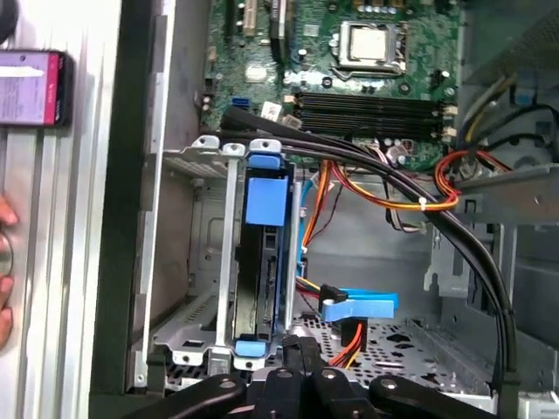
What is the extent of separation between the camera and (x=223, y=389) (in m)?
0.101

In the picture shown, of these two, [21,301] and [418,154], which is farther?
[21,301]

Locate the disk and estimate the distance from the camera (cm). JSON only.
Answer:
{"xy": [262, 253], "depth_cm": 19.9}

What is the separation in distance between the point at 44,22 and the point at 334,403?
0.459 metres

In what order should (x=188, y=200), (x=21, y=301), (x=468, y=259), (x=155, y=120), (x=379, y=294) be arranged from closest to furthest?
(x=379, y=294)
(x=155, y=120)
(x=468, y=259)
(x=188, y=200)
(x=21, y=301)

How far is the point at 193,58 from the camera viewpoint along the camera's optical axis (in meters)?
0.312

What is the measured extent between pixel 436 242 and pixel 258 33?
0.849 ft

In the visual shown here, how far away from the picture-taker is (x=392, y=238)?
1.151 ft

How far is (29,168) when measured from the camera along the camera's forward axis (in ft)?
1.196

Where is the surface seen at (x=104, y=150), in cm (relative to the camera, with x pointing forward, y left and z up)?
(36.3, 18.6, 6.7)

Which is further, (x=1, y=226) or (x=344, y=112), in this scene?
(x=1, y=226)

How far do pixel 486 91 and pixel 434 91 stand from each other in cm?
5.6

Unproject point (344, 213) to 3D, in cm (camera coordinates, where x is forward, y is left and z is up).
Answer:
(35.3, -6.6, 0.0)

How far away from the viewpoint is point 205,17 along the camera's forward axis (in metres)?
0.337

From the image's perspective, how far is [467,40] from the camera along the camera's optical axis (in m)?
0.339

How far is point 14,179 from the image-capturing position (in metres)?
0.365

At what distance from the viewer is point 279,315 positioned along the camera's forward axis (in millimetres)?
206

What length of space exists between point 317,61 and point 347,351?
272mm
